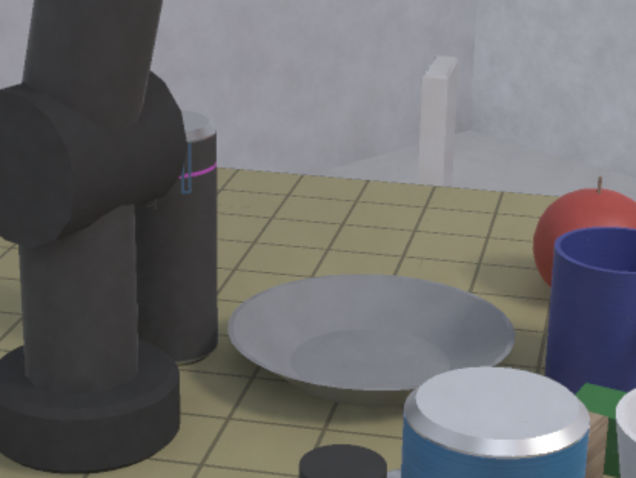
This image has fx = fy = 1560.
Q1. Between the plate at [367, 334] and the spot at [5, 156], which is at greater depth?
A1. the plate at [367, 334]

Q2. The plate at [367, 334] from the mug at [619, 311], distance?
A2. 16.1 cm

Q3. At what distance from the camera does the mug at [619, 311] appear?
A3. 79.7 cm

